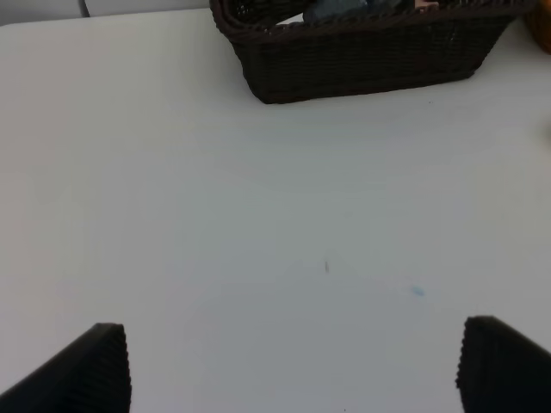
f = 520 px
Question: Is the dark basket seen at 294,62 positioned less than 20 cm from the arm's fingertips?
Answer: no

